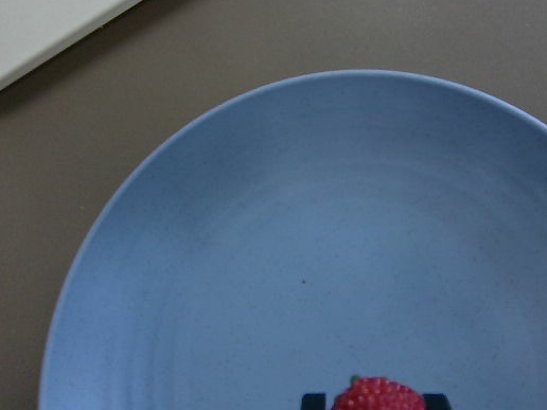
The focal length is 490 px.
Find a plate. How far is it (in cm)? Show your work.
Location: (364, 218)
Edge pixels: (354, 71), (354, 375)
Apparent size = 375 − 71 = 304 px
Real size ≈ 11.6 cm
Distance = focal length × real size / apparent size = 490 × 11.6 / 304 = 18.7 cm
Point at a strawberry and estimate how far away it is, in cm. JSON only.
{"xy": [378, 395], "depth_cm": 13.9}
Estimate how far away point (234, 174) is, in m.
0.20
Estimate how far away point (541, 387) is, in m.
0.18
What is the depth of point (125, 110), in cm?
23.6
